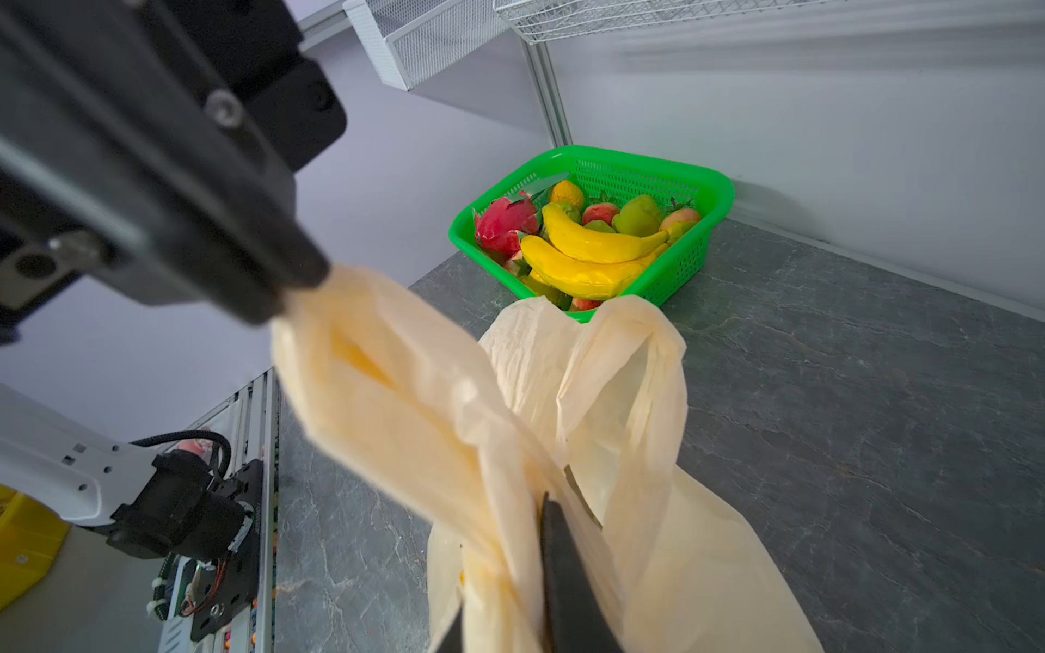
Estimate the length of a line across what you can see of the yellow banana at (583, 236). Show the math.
True size ≈ 13.2 cm
Edges: (545, 227), (649, 252)
Apparent size = √((649 − 545)² + (252 − 227)²) = 107 px
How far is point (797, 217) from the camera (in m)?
0.464
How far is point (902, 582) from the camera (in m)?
0.238
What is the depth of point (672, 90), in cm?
51.4
